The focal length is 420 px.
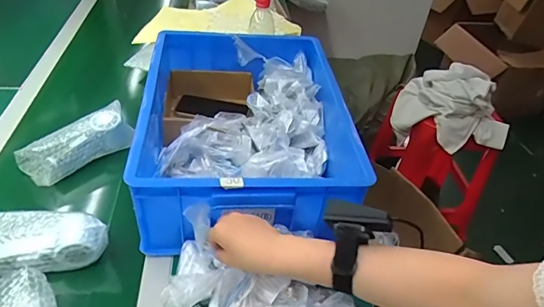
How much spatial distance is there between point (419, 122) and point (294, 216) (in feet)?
2.891

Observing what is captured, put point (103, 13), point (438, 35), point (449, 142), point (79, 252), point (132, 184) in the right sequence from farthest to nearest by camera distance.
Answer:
point (438, 35) > point (103, 13) > point (449, 142) > point (79, 252) > point (132, 184)

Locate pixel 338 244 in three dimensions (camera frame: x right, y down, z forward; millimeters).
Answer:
(68, 93, 428)

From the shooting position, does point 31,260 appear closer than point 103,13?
Yes

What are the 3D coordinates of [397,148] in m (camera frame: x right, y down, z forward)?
(0.543, -0.021, 1.818)

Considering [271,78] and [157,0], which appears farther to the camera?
[157,0]

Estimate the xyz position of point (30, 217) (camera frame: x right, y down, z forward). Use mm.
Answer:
(-353, 93, 614)

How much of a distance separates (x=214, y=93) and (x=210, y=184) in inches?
17.11

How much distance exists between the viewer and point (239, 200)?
1.886ft

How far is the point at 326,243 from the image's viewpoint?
0.452 metres

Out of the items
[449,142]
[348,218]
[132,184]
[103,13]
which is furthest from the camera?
[103,13]

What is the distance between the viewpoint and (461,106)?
1.326 m

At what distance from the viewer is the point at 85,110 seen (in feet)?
4.493

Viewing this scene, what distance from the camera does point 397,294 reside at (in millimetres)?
410

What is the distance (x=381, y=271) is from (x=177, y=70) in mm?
675

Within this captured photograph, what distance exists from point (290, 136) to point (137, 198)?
1.145 ft

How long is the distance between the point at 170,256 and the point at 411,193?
2.936 feet

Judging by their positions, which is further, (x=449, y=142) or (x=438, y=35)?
(x=438, y=35)

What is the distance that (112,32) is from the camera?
1.599 meters

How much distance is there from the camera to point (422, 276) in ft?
1.298

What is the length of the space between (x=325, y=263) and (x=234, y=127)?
340 mm

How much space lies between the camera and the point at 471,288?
0.359 metres

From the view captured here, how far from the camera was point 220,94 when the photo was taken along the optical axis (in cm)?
96.0
